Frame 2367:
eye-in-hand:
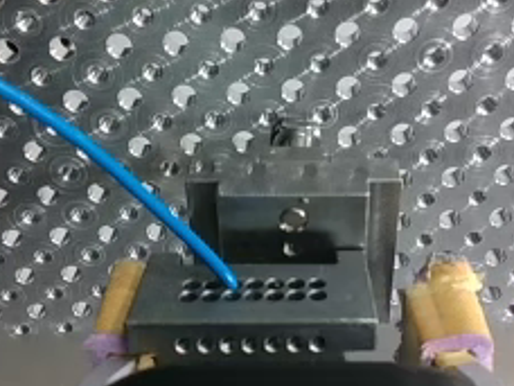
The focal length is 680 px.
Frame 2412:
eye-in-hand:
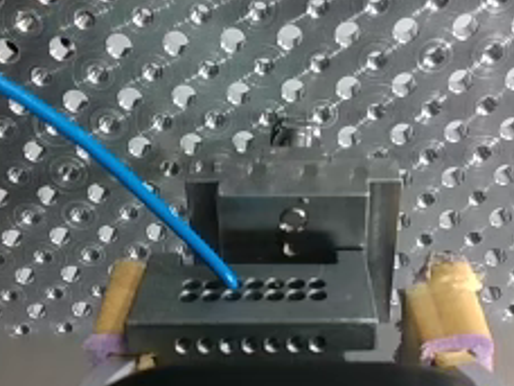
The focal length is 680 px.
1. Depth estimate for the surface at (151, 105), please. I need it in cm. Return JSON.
{"result_cm": 25.0}
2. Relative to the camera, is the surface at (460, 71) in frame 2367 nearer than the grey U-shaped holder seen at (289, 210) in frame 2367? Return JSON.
{"result": false}
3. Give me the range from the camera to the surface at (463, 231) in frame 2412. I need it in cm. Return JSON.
{"result_cm": 27.4}
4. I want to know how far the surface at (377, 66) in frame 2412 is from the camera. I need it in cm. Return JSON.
{"result_cm": 23.8}
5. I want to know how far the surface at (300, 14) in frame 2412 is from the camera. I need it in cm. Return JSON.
{"result_cm": 22.9}
